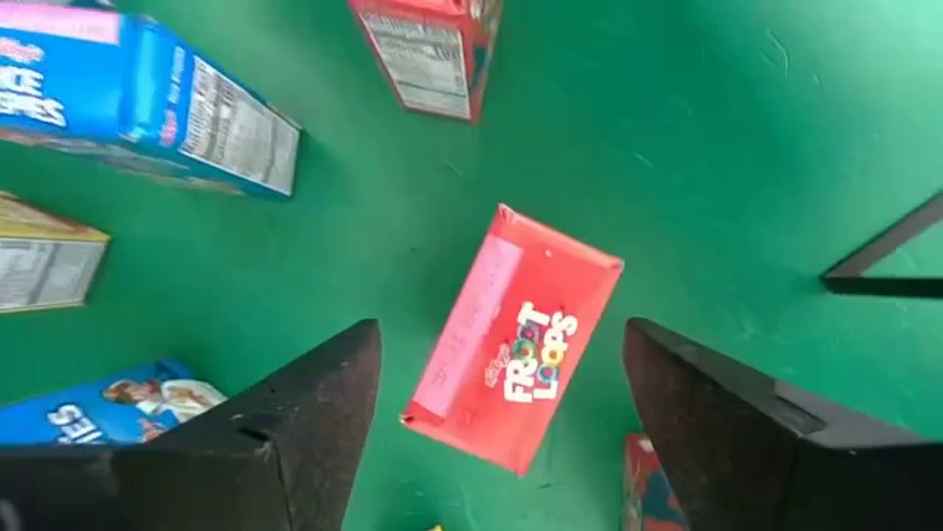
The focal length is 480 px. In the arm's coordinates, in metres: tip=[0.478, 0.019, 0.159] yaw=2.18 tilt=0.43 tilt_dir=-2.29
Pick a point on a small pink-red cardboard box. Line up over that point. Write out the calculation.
Small pink-red cardboard box: at (514, 342)
Where the gripper would land: (516, 331)
Error right in the image ~ -0.001 m
Error up in the image ~ -0.003 m
Image right, in the arm's axes = (cos(yaw), sin(yaw)) = (cos(2.18), sin(2.18)) = (-0.572, 0.820)
Image up, in the arm's axes = (-sin(yaw), cos(yaw)) = (-0.820, -0.572)
Move = error right * image right + error up * image up = -0.001 * (-0.572, 0.820) + (-0.003) * (-0.820, -0.572) = (0.003, 0.001) m
Goal = tip + move = (0.478, 0.019) + (0.003, 0.001) = (0.481, 0.020) m
Distance to move = sqrt(0.003**2 + 0.001**2) = 0.003 m
Already lined up (within 0.02 m)? 0.003 < 0.02, so yes
